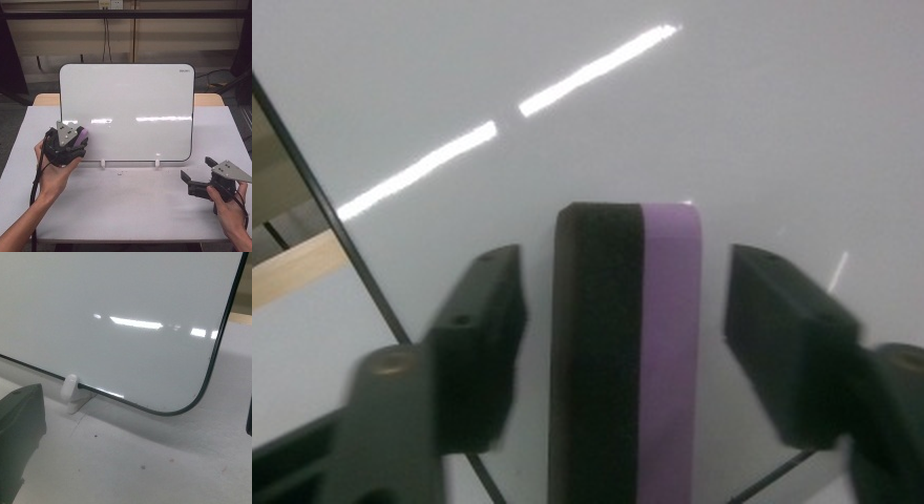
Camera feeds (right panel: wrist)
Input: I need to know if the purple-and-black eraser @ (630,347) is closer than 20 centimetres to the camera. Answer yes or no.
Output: yes
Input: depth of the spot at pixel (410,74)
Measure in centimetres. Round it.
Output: 13 centimetres
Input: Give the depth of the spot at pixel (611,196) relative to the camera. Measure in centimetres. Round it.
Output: 14 centimetres
